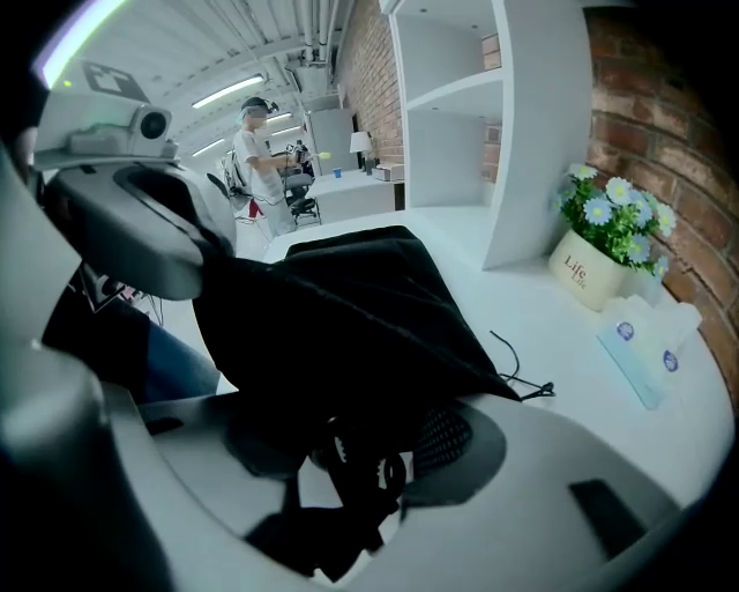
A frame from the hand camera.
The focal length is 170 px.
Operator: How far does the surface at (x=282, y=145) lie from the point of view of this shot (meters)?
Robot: 3.083 meters
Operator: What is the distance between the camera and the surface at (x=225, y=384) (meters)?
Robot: 0.147 meters
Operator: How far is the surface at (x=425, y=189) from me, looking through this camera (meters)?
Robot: 0.392 meters
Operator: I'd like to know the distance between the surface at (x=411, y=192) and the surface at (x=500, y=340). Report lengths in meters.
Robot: 0.383 meters
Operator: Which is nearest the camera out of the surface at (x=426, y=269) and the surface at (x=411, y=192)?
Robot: The surface at (x=426, y=269)
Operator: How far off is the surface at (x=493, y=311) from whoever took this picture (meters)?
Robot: 0.180 meters
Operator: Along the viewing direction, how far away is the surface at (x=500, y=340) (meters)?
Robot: 0.153 meters
